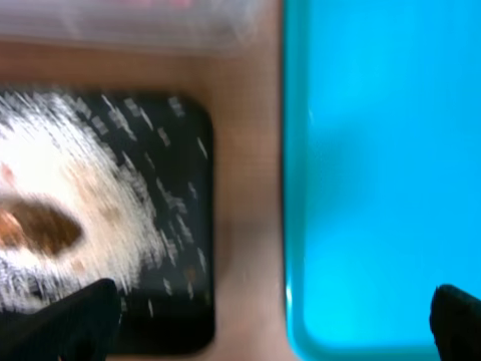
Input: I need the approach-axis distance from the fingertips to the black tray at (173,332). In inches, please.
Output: about 4.2 inches
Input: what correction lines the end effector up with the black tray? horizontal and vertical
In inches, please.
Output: 3.2 inches to the left, 5.8 inches down
